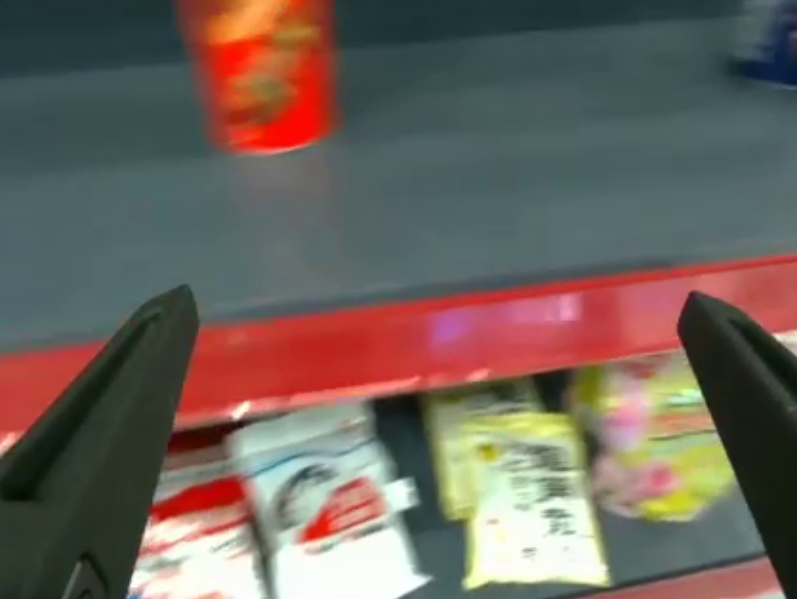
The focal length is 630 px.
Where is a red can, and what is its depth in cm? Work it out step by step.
Location: (260, 67)
Opposite edges: (197, 68), (332, 68)
Size in the image = 332 − 197 = 135 px
Physical size ≈ 7.5 cm
Depth = focal length × physical size ÷ size in the image = 630 × 7.5 ÷ 135 = 35.0 cm
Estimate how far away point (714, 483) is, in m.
0.62
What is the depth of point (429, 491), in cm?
66.9
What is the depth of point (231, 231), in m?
0.31
